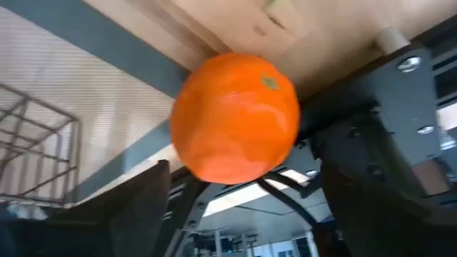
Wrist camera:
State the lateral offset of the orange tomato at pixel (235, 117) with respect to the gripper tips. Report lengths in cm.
Left by 0.7 cm

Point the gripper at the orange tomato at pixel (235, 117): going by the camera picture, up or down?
Up

